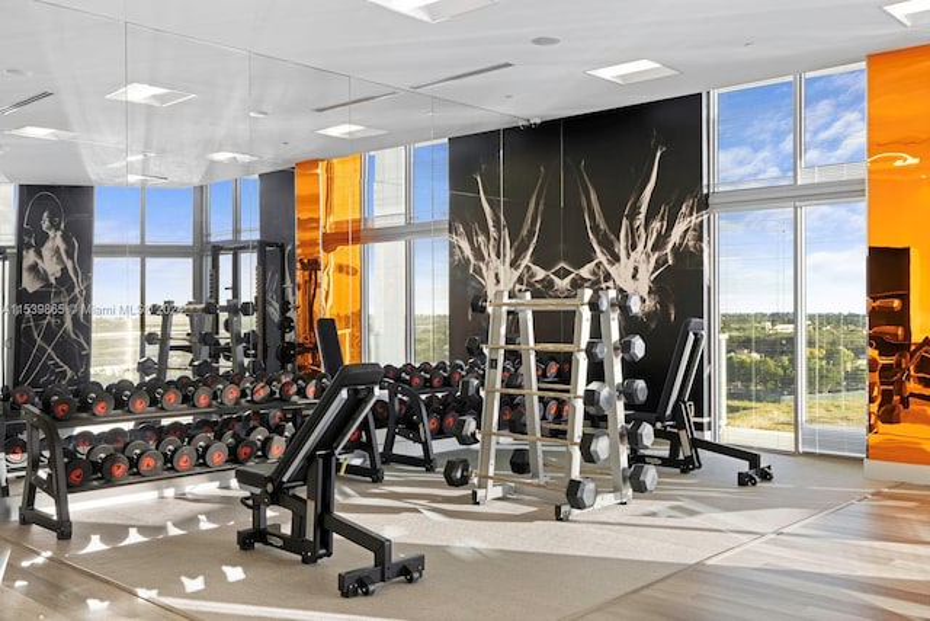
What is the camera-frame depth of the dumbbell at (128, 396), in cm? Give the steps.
Opposite edges: (108, 391), (147, 391)
Real size across the line of sight ≈ 21.3 cm
Size in the image = 147 - 108 = 39 px
Focal length ≈ 870 px
Depth = focal length · real size / size in the image = 870 · 21.3 / 39 = 475.2 cm
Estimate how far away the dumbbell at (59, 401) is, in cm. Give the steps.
Opposite edges: (41, 403), (77, 403)
Real size across the line of sight ≈ 17.8 cm
Size in the image = 77 - 41 = 36 px
Depth = focal length · real size / size in the image = 870 · 17.8 / 36 = 430.2 cm
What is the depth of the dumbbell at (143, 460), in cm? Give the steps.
Opposite edges: (123, 454), (162, 454)
Real size across the line of sight ≈ 20.1 cm
Size in the image = 162 - 123 = 39 px
Depth = focal length · real size / size in the image = 870 · 20.1 / 39 = 448.4 cm
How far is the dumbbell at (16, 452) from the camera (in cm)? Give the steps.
Opposite edges: (16, 436), (16, 465)
Real size across the line of sight ≈ 15.5 cm
Size in the image = 465 - 436 = 29 px
Depth = focal length · real size / size in the image = 870 · 15.5 / 29 = 465.0 cm
